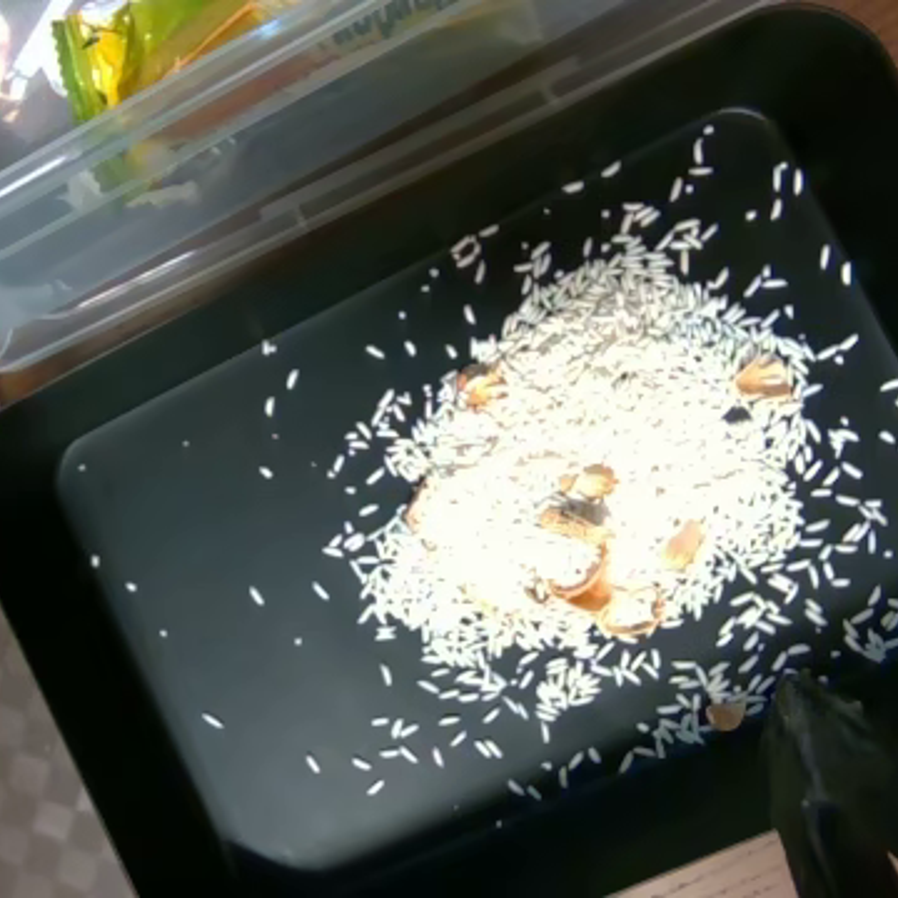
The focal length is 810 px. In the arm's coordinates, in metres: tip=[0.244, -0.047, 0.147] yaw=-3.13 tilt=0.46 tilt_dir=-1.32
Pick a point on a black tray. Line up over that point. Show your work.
Black tray: pixel (88, 482)
Where the gripper would land: (415, 570)
Offset right in the image: about -0.107 m
Offset up in the image: about 0.025 m
Image right, in the arm's axes = (cos(yaw), sin(yaw)) = (cos(-3.13), sin(-3.13)) = (-1.000, -0.012)
Image up, in the arm's axes = (-sin(yaw), cos(yaw)) = (0.012, -1.000)
Move = offset right * image right + offset up * image up = -0.107 * (-1.000, -0.012) + 0.025 * (0.012, -1.000) = (0.107, -0.024) m
New position = tip + move = (0.244, -0.047) + (0.107, -0.024) = (0.351, -0.071) m
Distance to move = sqrt(0.107^2 + (-0.024)^2) = 0.110 m
Already lined up (within 0.02 m)? 0.110 >= 0.02, so no
